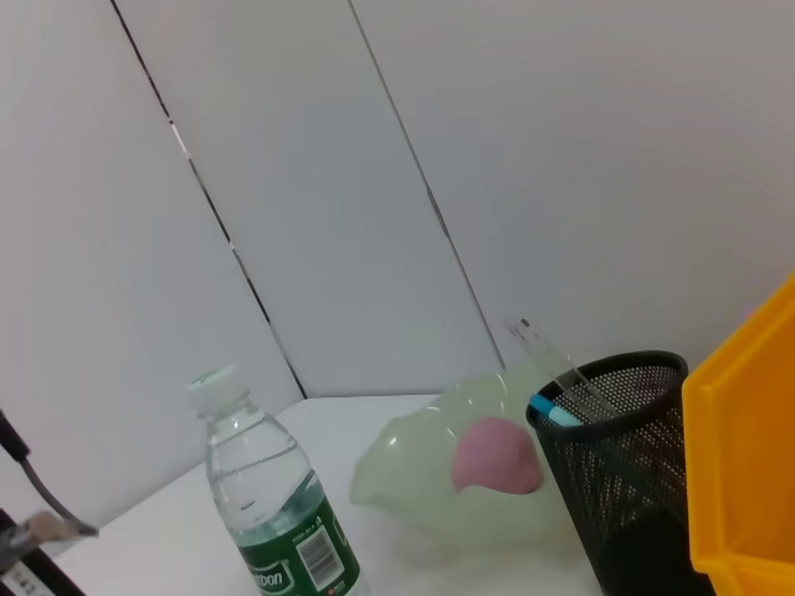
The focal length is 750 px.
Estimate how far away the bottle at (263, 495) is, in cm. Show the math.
True span ≈ 5.9 cm
Endpoints: (221, 517), (314, 470)
Span in pixels = √((314 - 221)² + (517 - 470)²) = 104 px
Depth = focal length · true span / span in pixels = 750 · 5.9 / 104 = 42.5 cm
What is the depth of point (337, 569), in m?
0.444
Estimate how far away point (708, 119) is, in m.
0.495
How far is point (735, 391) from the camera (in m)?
0.309
